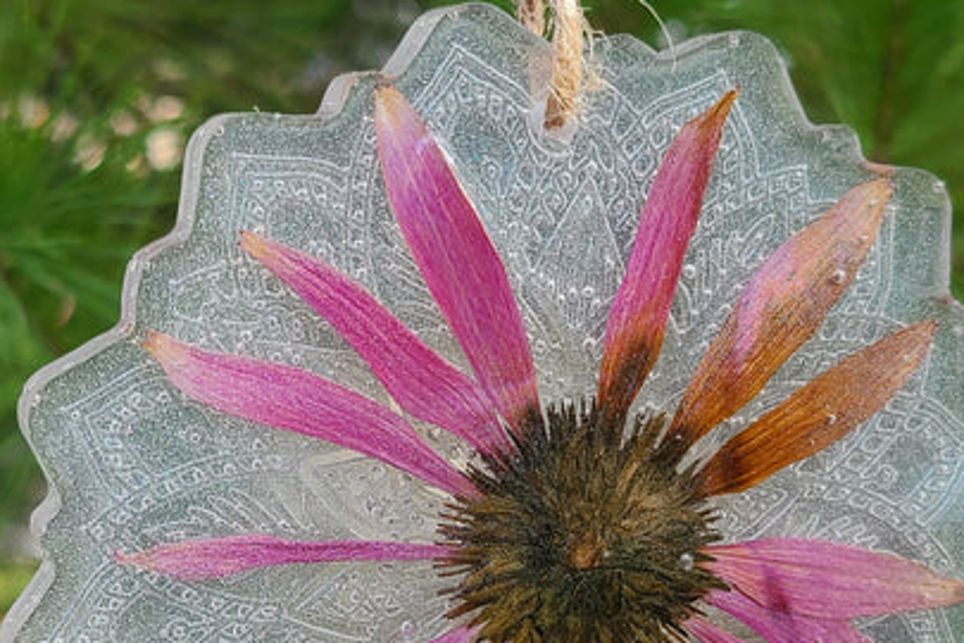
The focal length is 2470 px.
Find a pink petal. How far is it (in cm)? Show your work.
Pixel: (455, 256)
Edge pixels: (382, 86), (524, 413)
Size in the image = sqrt((524 - 382)**2 + (413 - 86)**2) = 357 px
Physical size ~ 3.3 cm
Distance from the camera = focal length * physical size / size in the image = 2470 * 3.3 / 357 = 22.8 cm
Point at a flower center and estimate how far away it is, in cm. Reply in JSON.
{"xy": [579, 551], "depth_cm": 23.2}
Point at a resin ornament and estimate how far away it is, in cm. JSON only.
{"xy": [522, 539], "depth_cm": 23.3}
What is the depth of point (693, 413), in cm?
23.5
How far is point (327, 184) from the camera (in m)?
0.234
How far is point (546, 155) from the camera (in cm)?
23.8
